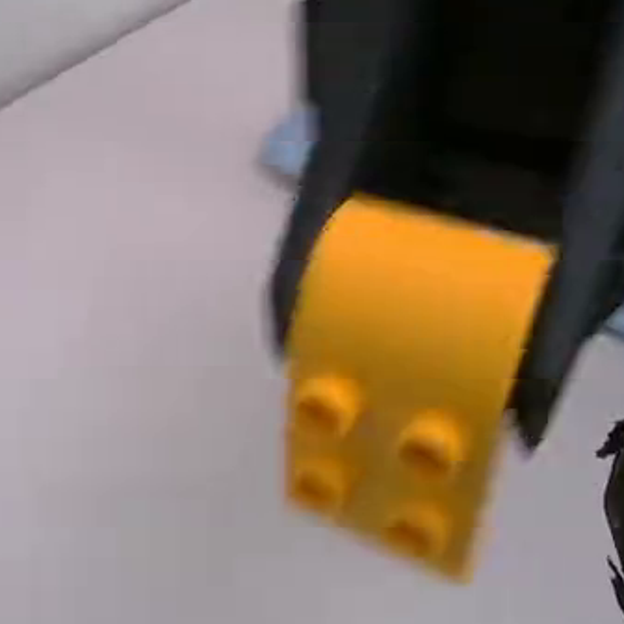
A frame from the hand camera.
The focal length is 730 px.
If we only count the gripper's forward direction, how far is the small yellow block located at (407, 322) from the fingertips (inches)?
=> 0.4 inches
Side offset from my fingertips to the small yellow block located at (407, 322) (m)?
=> right 0.020 meters
